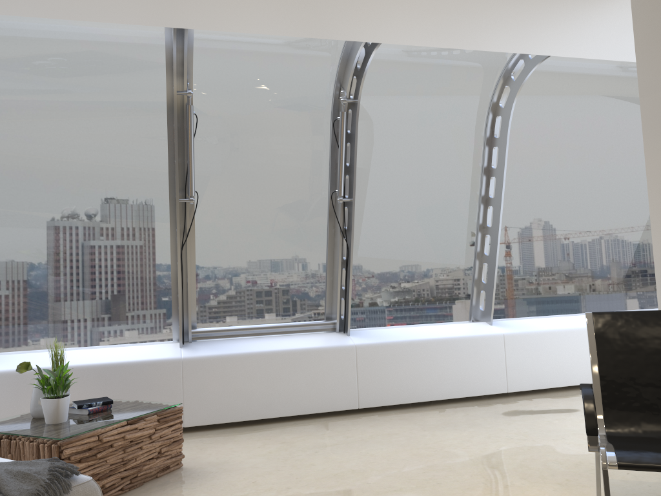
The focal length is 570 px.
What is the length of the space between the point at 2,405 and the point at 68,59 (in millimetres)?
2745

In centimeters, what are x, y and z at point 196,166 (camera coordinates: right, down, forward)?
(-118, -72, 506)

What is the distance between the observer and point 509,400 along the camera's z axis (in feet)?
18.1

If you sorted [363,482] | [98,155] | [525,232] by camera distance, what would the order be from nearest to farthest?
[363,482] < [98,155] < [525,232]

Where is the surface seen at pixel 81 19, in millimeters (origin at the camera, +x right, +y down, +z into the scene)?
(-1557, -1432, 3582)

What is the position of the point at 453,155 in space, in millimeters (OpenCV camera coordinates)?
(1225, -923, 5703)

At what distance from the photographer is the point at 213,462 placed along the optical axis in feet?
12.9

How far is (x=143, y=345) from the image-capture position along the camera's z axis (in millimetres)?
5063

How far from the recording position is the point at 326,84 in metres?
5.13

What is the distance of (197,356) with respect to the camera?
4.87 metres

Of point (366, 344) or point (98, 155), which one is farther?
point (366, 344)

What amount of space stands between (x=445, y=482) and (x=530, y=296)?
3.46 meters

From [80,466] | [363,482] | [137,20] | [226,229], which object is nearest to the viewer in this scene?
[80,466]

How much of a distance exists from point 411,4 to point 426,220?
254 cm

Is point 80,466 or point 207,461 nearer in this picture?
point 80,466

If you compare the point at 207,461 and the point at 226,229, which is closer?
the point at 207,461

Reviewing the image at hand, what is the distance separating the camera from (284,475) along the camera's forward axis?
11.7 feet

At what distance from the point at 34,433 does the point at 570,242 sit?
213 inches

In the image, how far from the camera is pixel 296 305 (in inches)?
219

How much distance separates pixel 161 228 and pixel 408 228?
7.78 ft

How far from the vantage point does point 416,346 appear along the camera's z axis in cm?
540

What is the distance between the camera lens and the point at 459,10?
370 cm

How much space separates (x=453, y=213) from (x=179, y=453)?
137 inches
